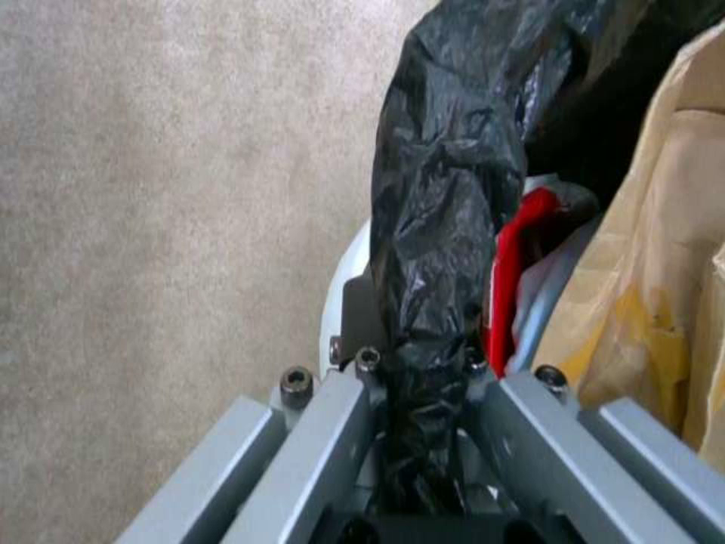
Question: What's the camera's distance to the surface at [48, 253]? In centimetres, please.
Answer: approximately 43.9 cm

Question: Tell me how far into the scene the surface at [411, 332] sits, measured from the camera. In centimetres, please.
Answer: approximately 9.5 cm

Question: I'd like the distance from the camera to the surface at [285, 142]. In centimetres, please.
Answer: approximately 53.7 cm

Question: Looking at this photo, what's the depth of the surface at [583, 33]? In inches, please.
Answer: approximately 4.7 in

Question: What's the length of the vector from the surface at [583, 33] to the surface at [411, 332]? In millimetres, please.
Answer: approximately 94 mm

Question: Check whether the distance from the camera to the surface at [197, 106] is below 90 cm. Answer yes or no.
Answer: yes

